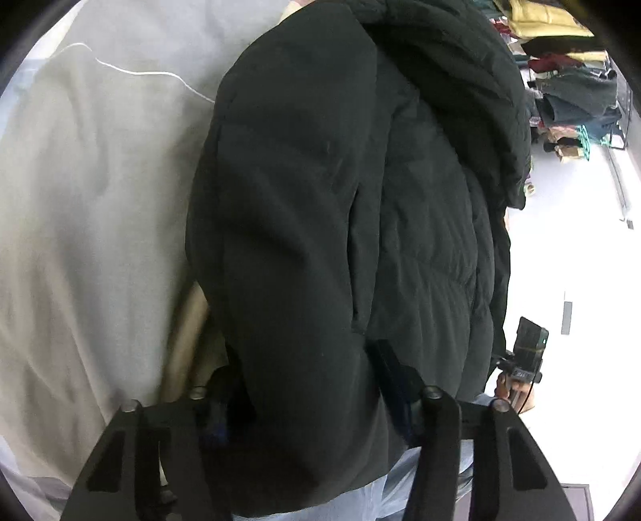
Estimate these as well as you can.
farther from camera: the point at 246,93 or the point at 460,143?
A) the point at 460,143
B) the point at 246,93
A)

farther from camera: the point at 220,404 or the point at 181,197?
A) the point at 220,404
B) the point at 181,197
B)

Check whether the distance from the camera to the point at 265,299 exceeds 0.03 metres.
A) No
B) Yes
B)

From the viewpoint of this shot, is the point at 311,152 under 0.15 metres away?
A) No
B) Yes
B)

